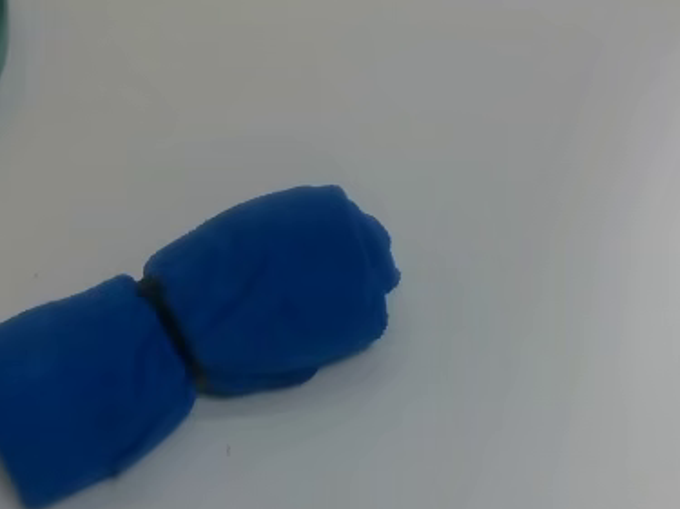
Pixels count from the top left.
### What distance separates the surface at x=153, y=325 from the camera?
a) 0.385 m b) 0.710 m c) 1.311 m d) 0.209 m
a)

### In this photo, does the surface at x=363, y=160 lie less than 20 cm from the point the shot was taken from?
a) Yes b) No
b)

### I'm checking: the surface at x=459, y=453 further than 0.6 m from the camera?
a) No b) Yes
a)

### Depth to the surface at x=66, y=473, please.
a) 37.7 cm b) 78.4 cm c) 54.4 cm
a)

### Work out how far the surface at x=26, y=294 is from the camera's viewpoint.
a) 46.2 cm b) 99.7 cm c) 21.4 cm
a)

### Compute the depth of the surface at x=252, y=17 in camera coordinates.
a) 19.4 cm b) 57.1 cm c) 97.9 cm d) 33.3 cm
b)

